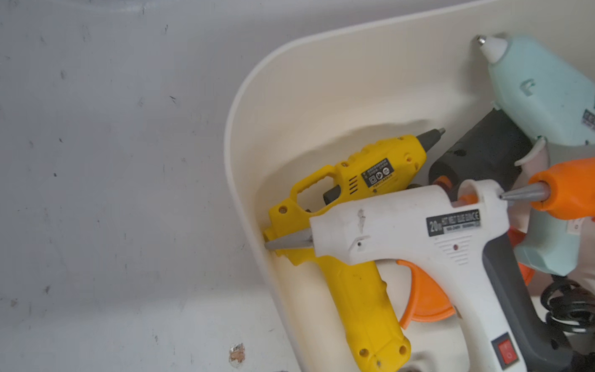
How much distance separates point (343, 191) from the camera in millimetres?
158

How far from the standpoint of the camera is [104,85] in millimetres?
191

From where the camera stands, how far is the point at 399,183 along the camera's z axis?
0.161 metres

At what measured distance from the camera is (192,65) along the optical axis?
20.2 cm

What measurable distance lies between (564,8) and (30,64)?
1.044ft

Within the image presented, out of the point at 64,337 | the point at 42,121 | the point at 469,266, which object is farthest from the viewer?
the point at 42,121

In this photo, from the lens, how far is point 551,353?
0.137 meters

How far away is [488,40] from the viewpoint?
16.3cm

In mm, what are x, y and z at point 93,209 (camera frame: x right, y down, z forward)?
(-117, 14, 174)

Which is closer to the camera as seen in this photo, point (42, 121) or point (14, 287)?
point (14, 287)

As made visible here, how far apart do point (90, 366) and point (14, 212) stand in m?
0.089

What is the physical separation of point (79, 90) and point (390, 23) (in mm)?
184

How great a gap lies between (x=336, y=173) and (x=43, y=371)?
185 mm

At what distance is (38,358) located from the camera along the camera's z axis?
0.155m

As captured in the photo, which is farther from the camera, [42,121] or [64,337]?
[42,121]

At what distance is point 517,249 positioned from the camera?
6.29 inches

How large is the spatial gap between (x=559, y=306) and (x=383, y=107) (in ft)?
0.531

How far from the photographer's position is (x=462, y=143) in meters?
0.167

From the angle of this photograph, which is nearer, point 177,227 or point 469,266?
point 469,266

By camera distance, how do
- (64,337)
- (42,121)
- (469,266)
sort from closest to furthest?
(469,266)
(64,337)
(42,121)

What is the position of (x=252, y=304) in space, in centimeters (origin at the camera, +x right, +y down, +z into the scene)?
(-2.7, 6.9, 17.3)

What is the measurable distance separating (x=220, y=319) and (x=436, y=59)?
19.8 centimetres

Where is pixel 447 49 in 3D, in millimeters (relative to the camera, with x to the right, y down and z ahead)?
(90, -76, 168)
